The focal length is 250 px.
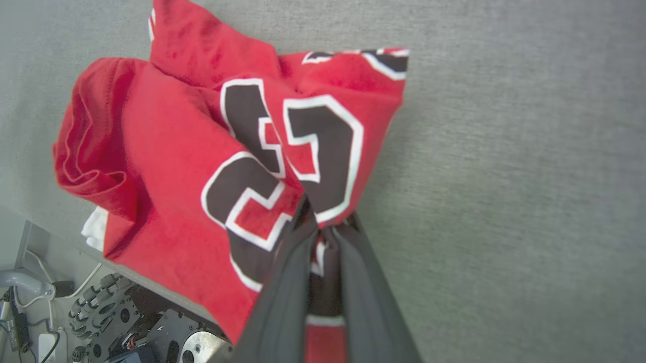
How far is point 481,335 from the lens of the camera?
0.12 meters

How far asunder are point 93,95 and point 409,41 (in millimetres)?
187

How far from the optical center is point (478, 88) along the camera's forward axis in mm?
120

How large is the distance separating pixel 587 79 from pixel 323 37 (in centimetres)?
13.3

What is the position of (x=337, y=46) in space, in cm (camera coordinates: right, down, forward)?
(0.9, -7.7, 14.3)

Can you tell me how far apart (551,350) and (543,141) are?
0.317ft

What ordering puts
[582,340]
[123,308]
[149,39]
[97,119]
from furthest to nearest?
1. [123,308]
2. [149,39]
3. [97,119]
4. [582,340]

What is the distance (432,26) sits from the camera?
0.423 ft

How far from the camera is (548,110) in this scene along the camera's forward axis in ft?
0.36

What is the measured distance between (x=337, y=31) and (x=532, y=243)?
0.15 m

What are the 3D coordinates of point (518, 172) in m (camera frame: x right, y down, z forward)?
(0.092, -0.003, 0.113)

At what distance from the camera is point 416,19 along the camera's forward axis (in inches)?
5.19

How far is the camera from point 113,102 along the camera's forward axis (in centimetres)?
14.7

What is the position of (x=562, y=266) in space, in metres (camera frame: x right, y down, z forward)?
(0.109, 0.040, 0.106)

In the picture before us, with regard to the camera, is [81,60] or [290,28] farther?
[81,60]

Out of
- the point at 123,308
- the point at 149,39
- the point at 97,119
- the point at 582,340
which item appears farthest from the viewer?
the point at 123,308

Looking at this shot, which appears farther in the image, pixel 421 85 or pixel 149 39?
pixel 149 39

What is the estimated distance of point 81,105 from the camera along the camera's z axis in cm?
14.4

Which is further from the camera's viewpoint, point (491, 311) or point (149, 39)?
point (149, 39)

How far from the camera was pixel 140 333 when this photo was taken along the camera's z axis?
0.34m

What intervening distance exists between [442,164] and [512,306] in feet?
0.24

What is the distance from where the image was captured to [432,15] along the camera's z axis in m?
0.13

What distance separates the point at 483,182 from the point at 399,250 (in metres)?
0.05
